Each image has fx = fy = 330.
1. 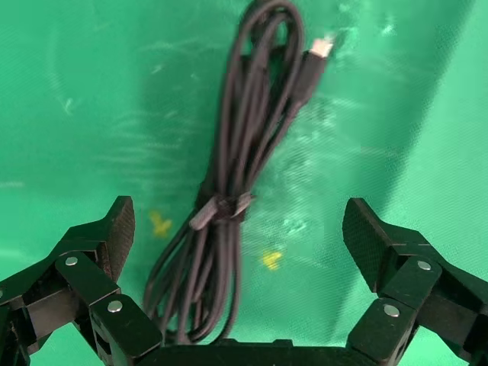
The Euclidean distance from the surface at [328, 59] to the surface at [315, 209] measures 7.7 centimetres.
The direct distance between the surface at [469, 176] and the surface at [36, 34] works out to 23.2 centimetres.
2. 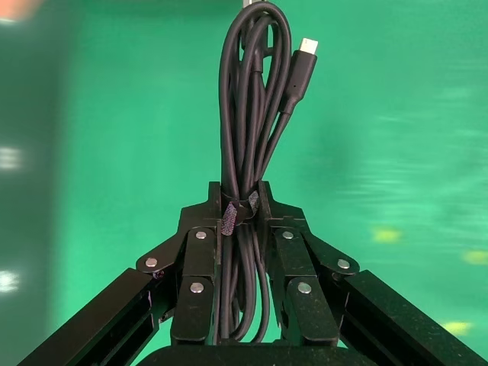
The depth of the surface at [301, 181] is 30.6 centimetres.
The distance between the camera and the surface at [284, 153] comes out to 30.6 centimetres.
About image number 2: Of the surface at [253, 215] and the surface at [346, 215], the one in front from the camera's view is the surface at [253, 215].
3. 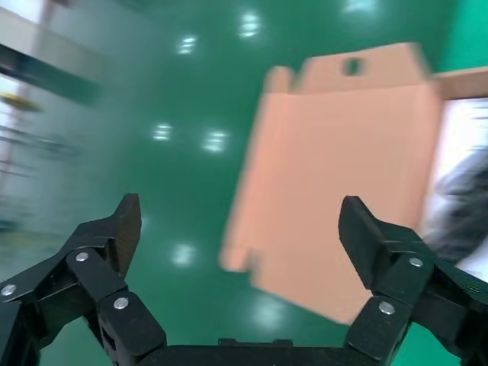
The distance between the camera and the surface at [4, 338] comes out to 7.3 centimetres.
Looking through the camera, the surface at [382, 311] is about 8.7 centimetres away.
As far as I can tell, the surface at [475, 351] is 9.7 centimetres from the camera.
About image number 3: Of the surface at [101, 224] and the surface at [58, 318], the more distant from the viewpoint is the surface at [101, 224].
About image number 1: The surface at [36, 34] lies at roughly 15.8 centimetres from the camera.
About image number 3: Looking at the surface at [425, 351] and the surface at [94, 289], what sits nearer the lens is the surface at [94, 289].
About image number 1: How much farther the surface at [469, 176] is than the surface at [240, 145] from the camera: 2.8 centimetres.
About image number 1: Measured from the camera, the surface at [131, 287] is 19.0 centimetres away.
